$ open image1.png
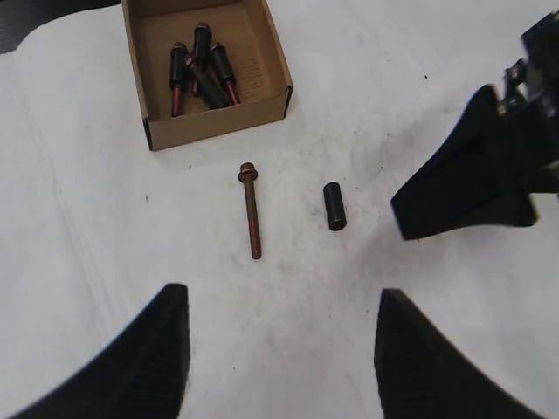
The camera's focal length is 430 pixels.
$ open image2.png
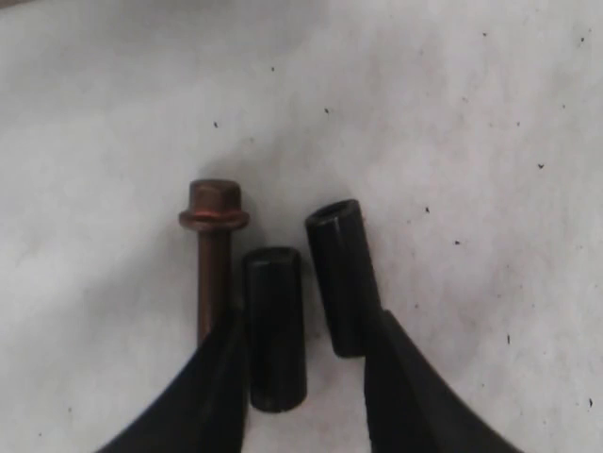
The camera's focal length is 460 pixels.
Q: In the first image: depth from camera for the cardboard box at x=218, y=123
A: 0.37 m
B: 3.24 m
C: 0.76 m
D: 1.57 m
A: A: 0.37 m
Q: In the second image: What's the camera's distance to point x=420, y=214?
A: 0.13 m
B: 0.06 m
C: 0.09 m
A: A: 0.13 m
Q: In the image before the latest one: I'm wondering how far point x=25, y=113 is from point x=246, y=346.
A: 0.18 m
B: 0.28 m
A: B: 0.28 m
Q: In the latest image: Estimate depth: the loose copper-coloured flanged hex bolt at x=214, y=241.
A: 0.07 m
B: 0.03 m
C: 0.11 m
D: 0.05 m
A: C: 0.11 m
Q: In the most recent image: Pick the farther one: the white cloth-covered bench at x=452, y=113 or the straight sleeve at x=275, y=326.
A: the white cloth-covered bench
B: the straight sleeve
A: A: the white cloth-covered bench
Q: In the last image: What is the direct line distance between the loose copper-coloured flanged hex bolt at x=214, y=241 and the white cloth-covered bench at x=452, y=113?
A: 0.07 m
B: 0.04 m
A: A: 0.07 m
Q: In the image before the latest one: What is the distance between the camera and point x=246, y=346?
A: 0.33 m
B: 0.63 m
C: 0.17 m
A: A: 0.33 m
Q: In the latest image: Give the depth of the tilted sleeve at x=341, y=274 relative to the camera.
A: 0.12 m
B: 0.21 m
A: A: 0.12 m
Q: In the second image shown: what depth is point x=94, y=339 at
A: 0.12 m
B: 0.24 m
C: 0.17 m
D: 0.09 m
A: A: 0.12 m
